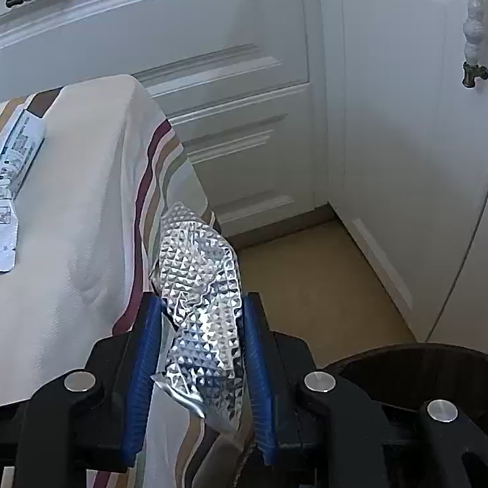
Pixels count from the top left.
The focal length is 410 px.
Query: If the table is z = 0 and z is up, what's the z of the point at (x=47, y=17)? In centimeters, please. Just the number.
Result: 4
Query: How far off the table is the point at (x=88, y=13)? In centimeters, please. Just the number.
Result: 2
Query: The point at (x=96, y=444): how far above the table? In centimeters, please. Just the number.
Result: 5
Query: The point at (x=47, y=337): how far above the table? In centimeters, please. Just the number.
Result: 0
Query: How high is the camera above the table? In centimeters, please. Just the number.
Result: 12
